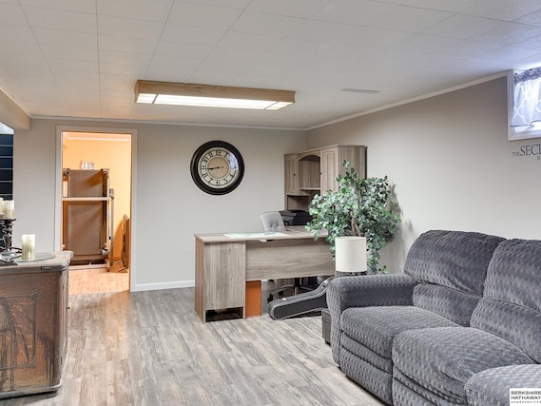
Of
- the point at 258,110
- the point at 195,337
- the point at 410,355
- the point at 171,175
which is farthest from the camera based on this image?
the point at 171,175

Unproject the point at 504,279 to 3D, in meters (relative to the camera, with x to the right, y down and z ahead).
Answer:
(1.42, 0.46, 2.66)

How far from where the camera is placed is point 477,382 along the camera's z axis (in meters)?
2.02

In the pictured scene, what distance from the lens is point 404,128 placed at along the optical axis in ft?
15.3

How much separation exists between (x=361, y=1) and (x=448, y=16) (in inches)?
21.2

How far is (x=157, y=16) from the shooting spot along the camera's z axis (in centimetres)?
235

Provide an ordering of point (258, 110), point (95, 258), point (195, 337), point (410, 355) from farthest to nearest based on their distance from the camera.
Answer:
1. point (95, 258)
2. point (258, 110)
3. point (195, 337)
4. point (410, 355)

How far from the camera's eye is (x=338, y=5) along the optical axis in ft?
7.22

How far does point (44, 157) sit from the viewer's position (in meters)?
5.66

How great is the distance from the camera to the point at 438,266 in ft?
10.5

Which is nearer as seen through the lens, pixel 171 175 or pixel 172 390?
pixel 172 390

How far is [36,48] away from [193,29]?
1126 mm

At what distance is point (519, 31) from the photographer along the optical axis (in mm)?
2561

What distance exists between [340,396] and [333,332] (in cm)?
57

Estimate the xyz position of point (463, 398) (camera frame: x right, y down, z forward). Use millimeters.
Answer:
(926, 940, 2106)

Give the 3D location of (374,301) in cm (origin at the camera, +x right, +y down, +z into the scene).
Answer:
(79, 75, 334)

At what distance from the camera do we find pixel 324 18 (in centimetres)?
238

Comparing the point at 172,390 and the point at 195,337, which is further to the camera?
the point at 195,337

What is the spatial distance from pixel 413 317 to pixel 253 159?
13.5 feet

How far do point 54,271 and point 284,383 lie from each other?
5.71 feet

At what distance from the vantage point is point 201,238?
4666mm

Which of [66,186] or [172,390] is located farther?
[66,186]

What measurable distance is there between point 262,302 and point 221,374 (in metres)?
2.14
